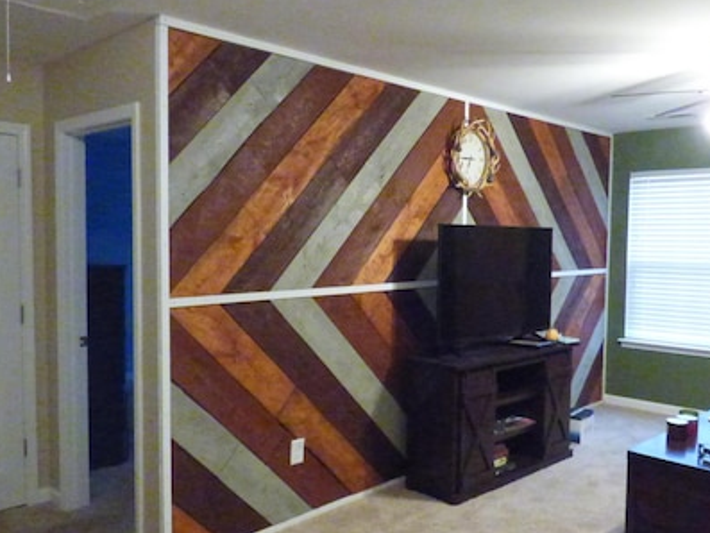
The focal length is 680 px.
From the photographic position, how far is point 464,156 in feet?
14.3

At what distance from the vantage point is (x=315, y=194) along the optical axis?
349 cm

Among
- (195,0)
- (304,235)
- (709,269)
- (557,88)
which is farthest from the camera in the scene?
(709,269)

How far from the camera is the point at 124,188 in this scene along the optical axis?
5.30 m

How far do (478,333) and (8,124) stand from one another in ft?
9.25

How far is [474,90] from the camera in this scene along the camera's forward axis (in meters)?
4.23

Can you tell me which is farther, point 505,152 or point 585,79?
point 505,152

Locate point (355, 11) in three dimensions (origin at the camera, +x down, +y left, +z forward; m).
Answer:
(-1.03, 0.00, 2.75)

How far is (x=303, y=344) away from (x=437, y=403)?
87 cm

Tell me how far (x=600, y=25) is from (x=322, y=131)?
4.60 ft

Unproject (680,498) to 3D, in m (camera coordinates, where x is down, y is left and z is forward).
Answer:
(1.06, -1.49, 3.05)

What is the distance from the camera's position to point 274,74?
3274 mm

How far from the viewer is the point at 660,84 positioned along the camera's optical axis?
158 inches

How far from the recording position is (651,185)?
18.6 feet

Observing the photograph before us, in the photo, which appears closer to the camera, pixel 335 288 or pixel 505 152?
pixel 335 288

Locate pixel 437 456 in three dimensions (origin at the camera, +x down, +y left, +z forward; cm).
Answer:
(107, -46, 377)

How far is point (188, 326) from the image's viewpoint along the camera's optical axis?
2.97 m

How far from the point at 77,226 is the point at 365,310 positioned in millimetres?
1597

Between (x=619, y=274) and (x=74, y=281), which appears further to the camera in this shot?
(x=619, y=274)

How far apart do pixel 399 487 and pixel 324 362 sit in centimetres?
98

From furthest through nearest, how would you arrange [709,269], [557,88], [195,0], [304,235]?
1. [709,269]
2. [557,88]
3. [304,235]
4. [195,0]

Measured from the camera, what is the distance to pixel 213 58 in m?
3.03

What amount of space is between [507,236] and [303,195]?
1.45m
